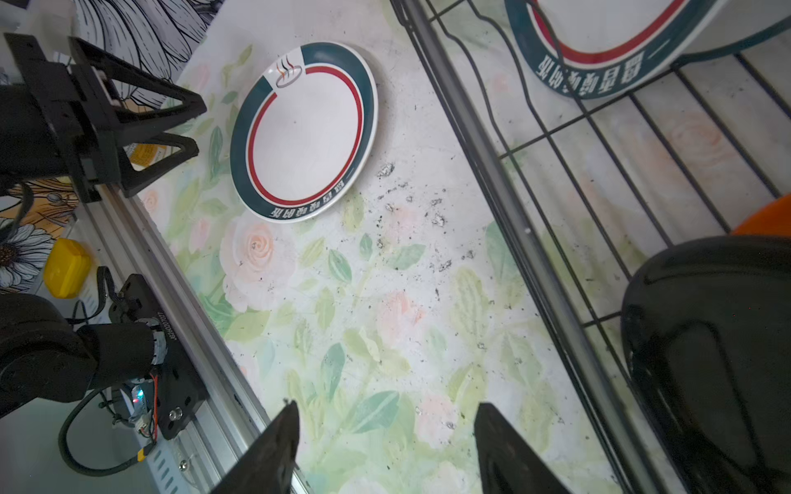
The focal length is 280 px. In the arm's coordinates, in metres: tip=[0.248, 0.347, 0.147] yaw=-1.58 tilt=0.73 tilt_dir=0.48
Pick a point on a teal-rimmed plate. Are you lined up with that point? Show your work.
Teal-rimmed plate: pixel (309, 112)
Going straight down, the gripper lands at: (450, 357)
Gap right in the picture ≈ -0.139 m
Gap up in the picture ≈ 0.231 m
Picture right, in the arm's axes = (cos(yaw), sin(yaw)) = (cos(-1.58), sin(-1.58)) = (-0.009, -1.000)
Picture up, in the arm's axes = (-sin(yaw), cos(yaw)) = (1.000, -0.009)
Move = gap right × picture right + gap up × picture up = -0.139 × (-0.009, -1.000) + 0.231 × (1.000, -0.009) = (0.232, 0.137) m
Target = tip + move = (0.248, 0.347) + (0.232, 0.137) = (0.480, 0.484) m
Distance to move = √(0.232² + 0.137²) = 0.269 m
Lined up (within 0.02 m)? 0.269 ≥ 0.02, so no
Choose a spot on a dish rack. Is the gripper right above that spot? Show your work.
Dish rack: pixel (539, 163)
Going straight down, the gripper lands at: (450, 357)
Gap right in the picture ≈ 0.074 m
Gap up in the picture ≈ 0.138 m
Picture right, in the arm's axes = (cos(yaw), sin(yaw)) = (cos(-1.58), sin(-1.58)) = (-0.009, -1.000)
Picture up, in the arm's axes = (-sin(yaw), cos(yaw)) = (1.000, -0.009)
Move = gap right × picture right + gap up × picture up = 0.074 × (-0.009, -1.000) + 0.138 × (1.000, -0.009) = (0.137, -0.075) m
Target = tip + move = (0.248, 0.347) + (0.137, -0.075) = (0.385, 0.272) m
Distance to move = √(0.137² + (-0.075)²) = 0.156 m
Lined up (within 0.02 m)? 0.156 ≥ 0.02, so no
